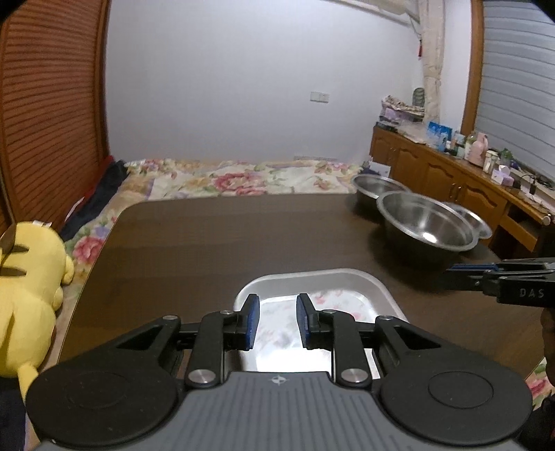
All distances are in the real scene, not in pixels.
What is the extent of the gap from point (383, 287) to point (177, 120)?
2.16 metres

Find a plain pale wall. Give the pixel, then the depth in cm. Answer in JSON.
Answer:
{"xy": [242, 86], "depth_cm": 183.7}

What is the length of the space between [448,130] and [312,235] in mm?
2025

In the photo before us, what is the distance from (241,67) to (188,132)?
70.4 centimetres

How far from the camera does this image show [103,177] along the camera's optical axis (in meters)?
0.99

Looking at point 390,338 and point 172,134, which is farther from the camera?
point 172,134

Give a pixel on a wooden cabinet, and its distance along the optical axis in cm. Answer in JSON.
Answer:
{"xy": [441, 173], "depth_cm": 147.4}

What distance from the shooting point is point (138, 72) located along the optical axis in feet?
5.06

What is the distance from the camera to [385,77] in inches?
76.73

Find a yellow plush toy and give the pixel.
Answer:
[27, 295]

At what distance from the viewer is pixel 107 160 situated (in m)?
1.05

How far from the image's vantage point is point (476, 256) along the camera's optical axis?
383mm

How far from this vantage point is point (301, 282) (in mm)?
260

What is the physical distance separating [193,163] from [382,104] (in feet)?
6.00

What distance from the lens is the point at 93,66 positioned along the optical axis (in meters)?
0.74

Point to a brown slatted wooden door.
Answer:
(48,103)

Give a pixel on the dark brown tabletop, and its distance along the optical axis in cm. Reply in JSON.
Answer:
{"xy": [215, 243], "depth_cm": 35.3}

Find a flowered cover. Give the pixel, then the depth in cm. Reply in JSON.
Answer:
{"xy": [239, 178], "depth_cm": 129.0}

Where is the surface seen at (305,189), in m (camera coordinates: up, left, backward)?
(0.248, -0.120, -1.249)

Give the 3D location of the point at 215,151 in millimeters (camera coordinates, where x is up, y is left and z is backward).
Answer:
(771, 570, -2103)

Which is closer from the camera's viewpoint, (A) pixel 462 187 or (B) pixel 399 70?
(A) pixel 462 187

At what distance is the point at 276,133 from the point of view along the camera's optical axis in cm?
212.8
